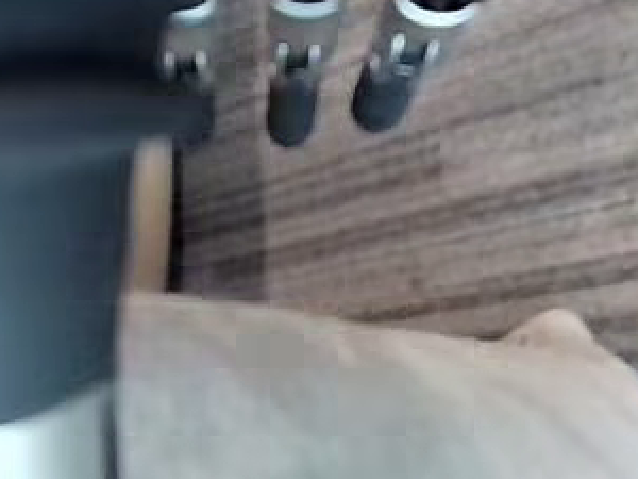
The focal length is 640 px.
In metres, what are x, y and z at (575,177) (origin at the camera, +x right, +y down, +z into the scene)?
(0.198, -0.047, 0.569)

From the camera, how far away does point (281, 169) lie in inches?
26.46

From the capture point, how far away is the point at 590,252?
21.93 inches

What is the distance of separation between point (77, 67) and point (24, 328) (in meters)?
0.02

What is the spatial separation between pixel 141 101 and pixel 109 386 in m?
0.03

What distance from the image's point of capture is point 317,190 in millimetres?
652

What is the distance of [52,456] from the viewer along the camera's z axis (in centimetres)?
6.1

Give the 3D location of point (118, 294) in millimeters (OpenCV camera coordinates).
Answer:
(-23, 6, 71)

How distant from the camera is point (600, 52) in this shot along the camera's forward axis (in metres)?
0.58

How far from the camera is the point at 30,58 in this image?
5.0cm

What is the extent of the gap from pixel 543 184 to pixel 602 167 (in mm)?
42

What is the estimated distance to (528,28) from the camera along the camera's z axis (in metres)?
0.60

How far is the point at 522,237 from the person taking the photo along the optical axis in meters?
0.58

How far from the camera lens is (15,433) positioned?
0.188 ft

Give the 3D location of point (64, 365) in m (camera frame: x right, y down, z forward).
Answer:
(-0.025, 0.012, 0.059)
